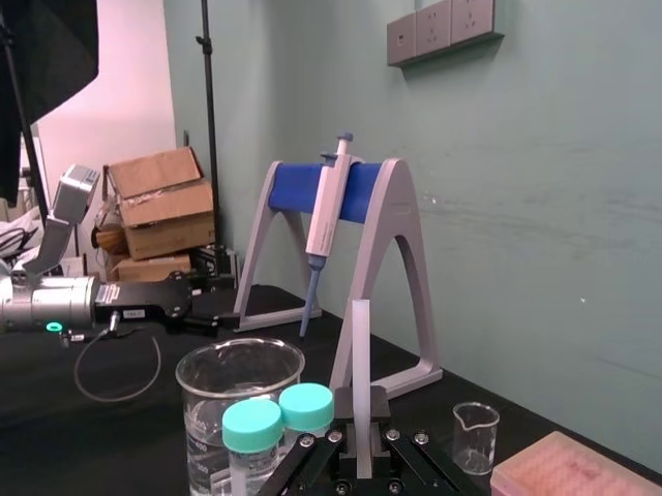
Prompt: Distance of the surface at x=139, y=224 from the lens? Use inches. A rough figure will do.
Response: 68 inches, roughly.

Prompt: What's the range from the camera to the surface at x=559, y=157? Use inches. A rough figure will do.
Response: Approximately 25 inches.

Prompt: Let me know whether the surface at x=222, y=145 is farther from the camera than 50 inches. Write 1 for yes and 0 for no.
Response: 1

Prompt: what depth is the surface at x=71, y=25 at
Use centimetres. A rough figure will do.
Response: It's about 110 centimetres away.

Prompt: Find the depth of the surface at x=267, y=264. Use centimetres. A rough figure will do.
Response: Approximately 167 centimetres.

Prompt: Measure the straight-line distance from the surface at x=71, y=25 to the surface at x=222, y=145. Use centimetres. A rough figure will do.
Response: About 79 centimetres.

